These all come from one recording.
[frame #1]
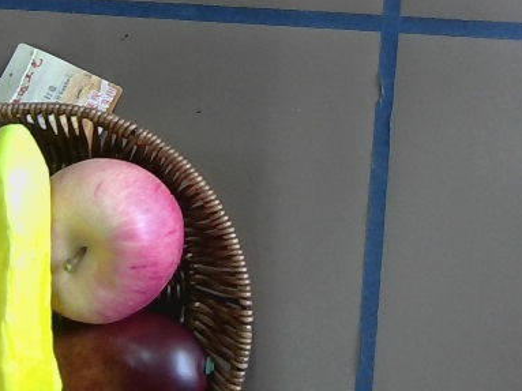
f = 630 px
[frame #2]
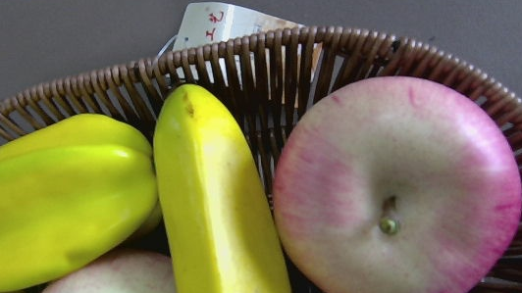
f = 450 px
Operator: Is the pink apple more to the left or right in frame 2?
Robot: Right
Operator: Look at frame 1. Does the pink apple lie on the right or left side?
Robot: Left
